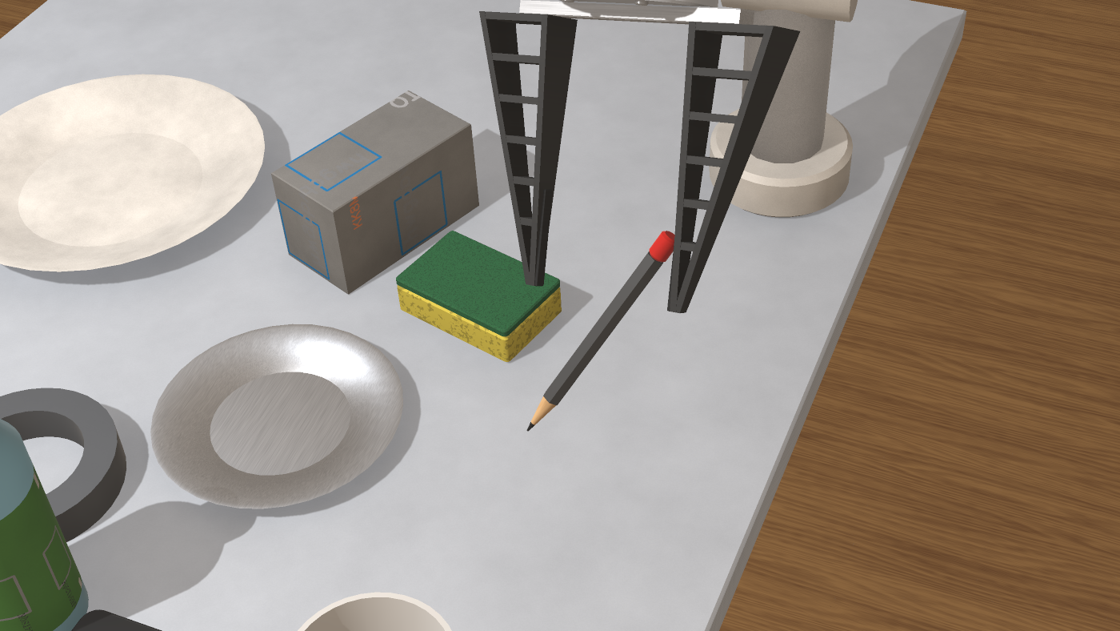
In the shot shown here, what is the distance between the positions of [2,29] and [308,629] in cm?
251.4

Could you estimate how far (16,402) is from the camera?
0.931m

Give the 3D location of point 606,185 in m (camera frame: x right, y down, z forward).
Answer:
(0.034, -0.096, 1.104)

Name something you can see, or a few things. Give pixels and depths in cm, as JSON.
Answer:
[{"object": "pencil", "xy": [606, 324], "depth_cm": 58.4}]

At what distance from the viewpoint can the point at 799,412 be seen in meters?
0.933

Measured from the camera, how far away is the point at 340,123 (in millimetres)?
1175

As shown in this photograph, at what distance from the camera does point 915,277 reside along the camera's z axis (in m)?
2.303

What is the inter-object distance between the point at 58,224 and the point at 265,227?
152mm

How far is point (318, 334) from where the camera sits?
98.1 cm

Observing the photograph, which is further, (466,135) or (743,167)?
(466,135)

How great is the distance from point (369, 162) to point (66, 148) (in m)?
0.293

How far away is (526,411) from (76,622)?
293 mm

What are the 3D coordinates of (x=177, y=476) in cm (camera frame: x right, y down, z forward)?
(-23.0, 9.6, 89.5)

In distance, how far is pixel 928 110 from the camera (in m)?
1.177

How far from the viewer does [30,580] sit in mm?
785

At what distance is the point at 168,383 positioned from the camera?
952 millimetres

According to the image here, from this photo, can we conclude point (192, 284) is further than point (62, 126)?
No

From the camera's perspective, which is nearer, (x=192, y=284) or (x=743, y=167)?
(x=743, y=167)
